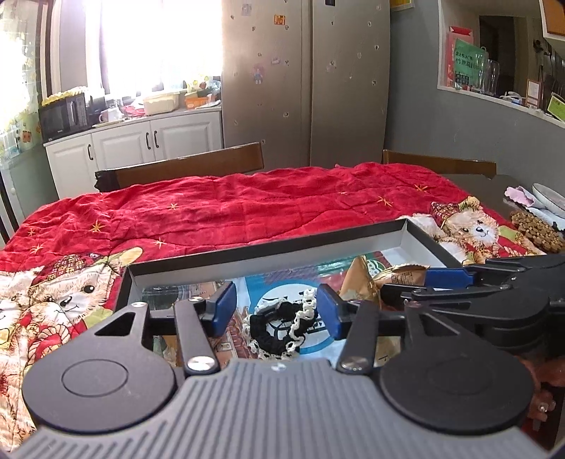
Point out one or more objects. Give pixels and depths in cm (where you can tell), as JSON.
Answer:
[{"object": "black shallow box", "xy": [268, 244], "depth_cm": 25.9}, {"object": "brown trivet", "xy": [537, 231]}]

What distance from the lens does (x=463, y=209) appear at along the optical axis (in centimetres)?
39.4

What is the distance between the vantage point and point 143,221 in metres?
0.36

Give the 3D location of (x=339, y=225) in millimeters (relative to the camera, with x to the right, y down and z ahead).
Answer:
(82, 2, 354)

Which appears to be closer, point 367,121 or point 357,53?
point 357,53

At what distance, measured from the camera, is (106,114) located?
4.643 ft

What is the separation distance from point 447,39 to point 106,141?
6.700ft

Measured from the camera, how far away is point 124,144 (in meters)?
1.44

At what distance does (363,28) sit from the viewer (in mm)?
1057

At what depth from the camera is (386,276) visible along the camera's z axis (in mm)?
224

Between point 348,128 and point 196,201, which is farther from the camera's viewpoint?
point 348,128

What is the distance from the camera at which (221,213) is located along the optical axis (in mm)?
376

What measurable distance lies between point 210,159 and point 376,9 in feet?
4.19

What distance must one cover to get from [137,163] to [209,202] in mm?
1438

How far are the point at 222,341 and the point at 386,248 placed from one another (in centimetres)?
21.4

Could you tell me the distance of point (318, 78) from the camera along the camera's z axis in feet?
3.86

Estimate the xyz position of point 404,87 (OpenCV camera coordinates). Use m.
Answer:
(0.694, -0.763, 1.202)

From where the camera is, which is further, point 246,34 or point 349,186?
point 246,34
